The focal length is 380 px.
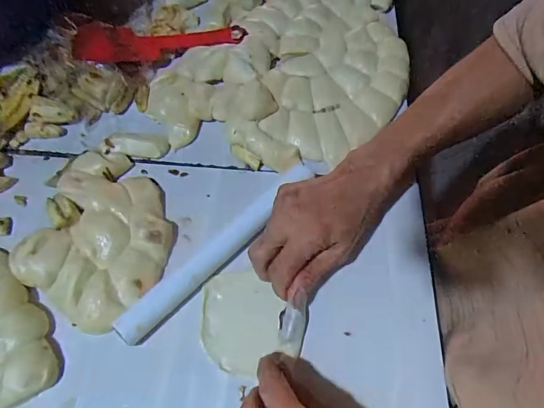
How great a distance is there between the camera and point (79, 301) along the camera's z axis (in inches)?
12.66

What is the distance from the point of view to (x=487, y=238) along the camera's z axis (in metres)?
0.302

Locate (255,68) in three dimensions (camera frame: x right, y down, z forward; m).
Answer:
(-0.020, -0.164, 0.453)

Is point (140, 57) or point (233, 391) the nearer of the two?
point (233, 391)

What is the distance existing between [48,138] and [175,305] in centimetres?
24.0

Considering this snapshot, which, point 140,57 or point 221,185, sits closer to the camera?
point 221,185

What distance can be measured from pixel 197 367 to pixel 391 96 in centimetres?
35.3

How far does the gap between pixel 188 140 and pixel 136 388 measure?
24.3 centimetres

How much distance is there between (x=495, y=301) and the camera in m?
0.287

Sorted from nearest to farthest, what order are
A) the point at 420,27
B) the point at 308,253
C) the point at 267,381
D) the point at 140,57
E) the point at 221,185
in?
the point at 267,381 < the point at 308,253 < the point at 221,185 < the point at 140,57 < the point at 420,27

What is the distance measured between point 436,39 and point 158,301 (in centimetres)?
47.4

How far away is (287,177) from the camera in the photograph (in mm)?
402

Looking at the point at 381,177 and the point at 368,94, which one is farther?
the point at 368,94

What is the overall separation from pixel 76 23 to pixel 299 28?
0.886ft

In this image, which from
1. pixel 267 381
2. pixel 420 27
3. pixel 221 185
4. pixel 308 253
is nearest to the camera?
pixel 267 381

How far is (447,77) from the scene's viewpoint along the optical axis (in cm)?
35.0

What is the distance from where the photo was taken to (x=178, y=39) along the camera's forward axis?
1.489ft

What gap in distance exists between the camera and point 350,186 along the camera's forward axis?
0.326m

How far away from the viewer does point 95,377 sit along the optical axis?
308 mm

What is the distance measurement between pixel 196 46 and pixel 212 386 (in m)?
0.370

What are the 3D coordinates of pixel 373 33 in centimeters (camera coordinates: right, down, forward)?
(13.2, -22.1, 48.8)

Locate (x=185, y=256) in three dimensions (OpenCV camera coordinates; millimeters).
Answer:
(-80, 48, 349)

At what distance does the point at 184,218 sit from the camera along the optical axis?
378 mm
